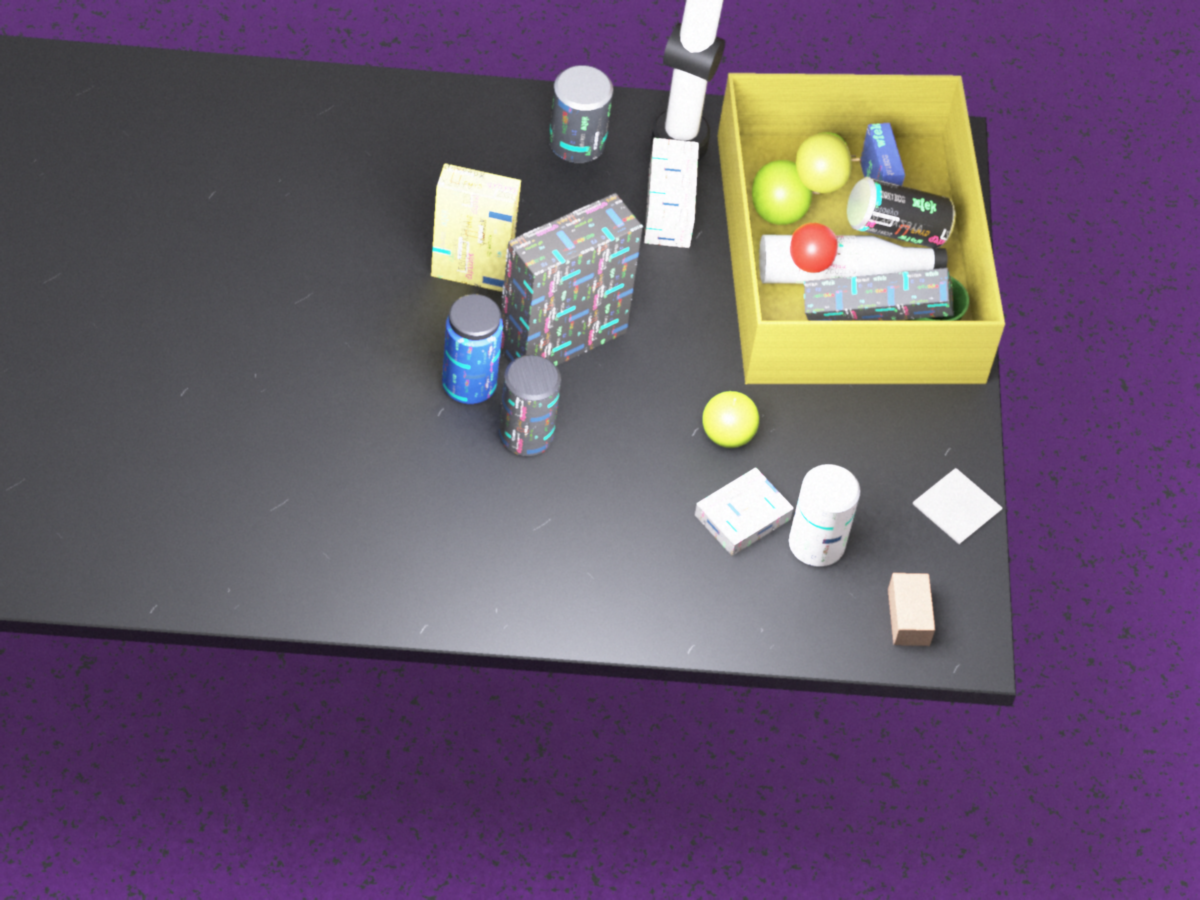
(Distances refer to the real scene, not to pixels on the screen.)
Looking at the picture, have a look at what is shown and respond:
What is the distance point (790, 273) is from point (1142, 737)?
37.10 inches

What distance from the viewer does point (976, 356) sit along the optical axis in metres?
3.73

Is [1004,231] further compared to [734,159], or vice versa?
[1004,231]

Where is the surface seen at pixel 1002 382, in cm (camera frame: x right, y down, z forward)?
(60.8, -10.2, 461.7)

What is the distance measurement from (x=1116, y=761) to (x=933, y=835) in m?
0.29

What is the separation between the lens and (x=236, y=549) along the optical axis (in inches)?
139.45

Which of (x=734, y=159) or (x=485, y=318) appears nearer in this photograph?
(x=485, y=318)

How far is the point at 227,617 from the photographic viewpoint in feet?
11.44

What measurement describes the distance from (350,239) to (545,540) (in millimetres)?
503

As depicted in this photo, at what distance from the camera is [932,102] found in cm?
393.9

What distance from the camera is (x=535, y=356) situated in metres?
3.59

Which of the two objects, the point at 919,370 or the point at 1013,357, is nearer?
the point at 919,370

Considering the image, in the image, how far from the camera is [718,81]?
16.143ft

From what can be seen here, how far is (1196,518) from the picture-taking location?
4.50 meters

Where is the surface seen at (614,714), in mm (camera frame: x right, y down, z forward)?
(20, 366, 4224)

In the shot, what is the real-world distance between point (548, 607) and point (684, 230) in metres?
0.57

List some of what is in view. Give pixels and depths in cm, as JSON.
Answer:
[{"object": "bottle", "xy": [849, 261], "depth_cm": 379.8}, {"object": "can", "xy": [529, 405], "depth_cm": 356.4}]

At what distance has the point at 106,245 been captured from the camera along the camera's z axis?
3783 mm
